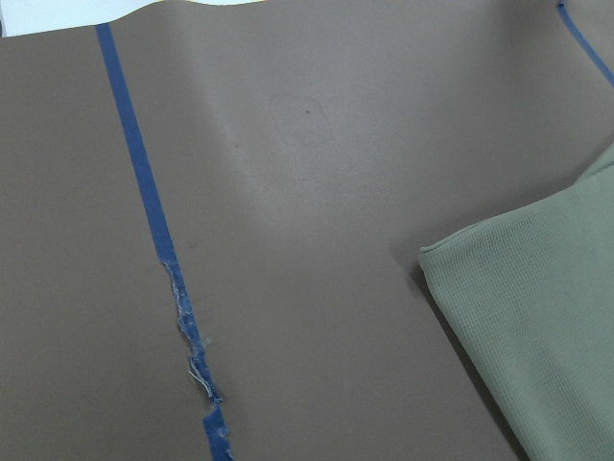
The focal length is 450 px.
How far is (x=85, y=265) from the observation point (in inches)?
10.12

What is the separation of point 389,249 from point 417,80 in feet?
0.502

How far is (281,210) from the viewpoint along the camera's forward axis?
29.0 cm

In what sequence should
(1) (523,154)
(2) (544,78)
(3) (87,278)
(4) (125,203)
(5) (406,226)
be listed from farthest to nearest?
(2) (544,78), (1) (523,154), (5) (406,226), (4) (125,203), (3) (87,278)

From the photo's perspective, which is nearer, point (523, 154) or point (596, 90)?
point (523, 154)

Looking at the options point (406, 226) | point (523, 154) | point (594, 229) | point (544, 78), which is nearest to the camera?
point (406, 226)

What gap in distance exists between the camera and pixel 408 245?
0.294 metres

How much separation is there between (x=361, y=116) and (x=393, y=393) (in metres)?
0.195

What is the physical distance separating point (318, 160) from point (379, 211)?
0.182 ft

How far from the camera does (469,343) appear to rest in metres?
0.269

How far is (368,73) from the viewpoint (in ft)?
1.156

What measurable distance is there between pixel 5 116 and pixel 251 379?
23.3cm

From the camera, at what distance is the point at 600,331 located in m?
0.283

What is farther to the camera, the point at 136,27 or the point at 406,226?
the point at 136,27

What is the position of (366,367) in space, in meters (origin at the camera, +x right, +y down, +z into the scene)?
(0.034, 0.077, 0.256)

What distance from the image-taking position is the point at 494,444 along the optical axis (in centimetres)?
24.9

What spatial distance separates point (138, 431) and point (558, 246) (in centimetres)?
28.5

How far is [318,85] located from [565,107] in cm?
20.8

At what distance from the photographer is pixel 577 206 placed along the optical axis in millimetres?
324

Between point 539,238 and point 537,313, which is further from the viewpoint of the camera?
point 539,238

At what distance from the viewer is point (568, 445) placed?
0.822ft

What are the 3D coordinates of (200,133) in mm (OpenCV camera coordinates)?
(-73, -69, 306)

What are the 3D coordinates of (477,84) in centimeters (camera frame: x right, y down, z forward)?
(13.9, -12.2, 36.6)
